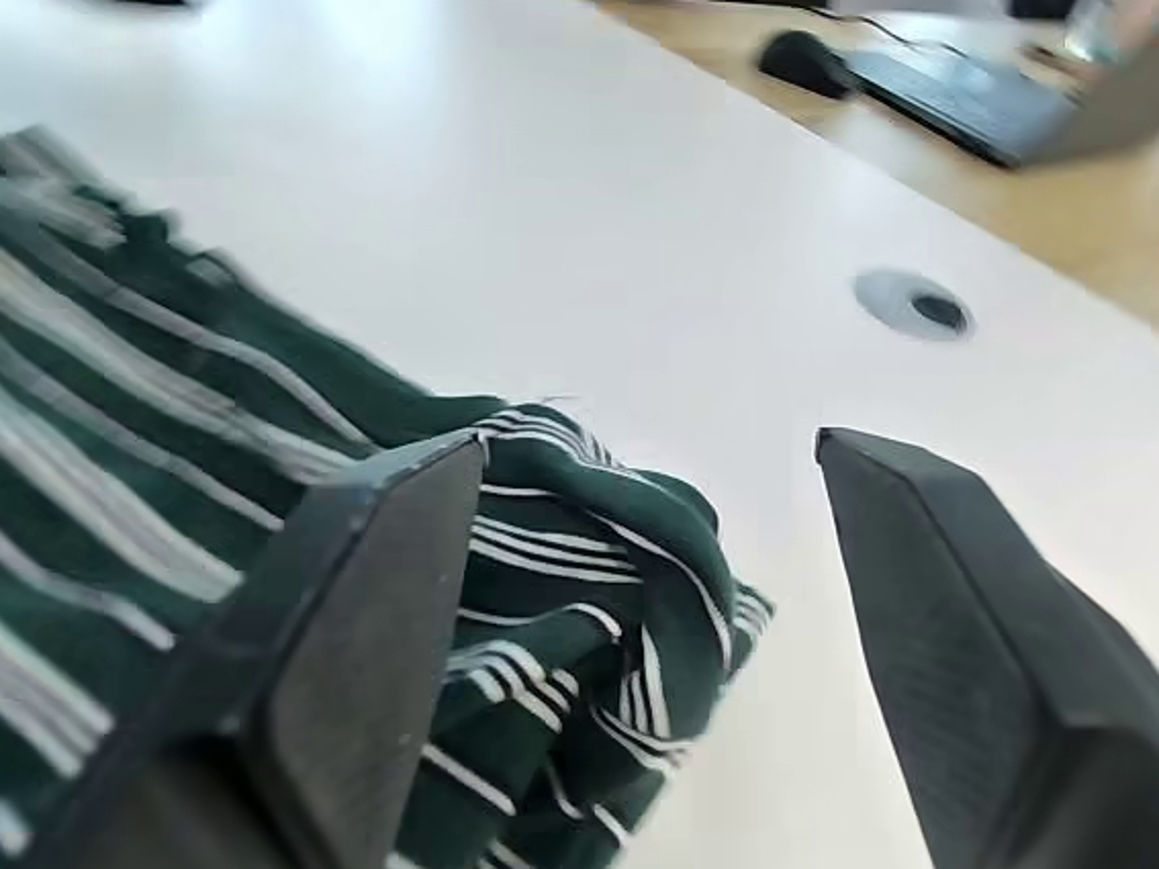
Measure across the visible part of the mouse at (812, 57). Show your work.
Real size ~ 4.3 cm
Opposite edges: (801, 89), (819, 41)
Size in the image = sqrt((819 - 801)**2 + (89 - 41)**2) = 51 px
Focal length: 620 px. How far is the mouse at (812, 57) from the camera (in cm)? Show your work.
Distance = focal length * real size / size in the image = 620 * 4.3 / 51 = 52.3 cm
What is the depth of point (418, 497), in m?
0.078
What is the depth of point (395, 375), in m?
0.198
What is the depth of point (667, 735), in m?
0.129
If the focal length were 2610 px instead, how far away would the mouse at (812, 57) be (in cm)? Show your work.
Distance = focal length * real size / size in the image = 2610 * 4.3 / 51 = 220.1 cm
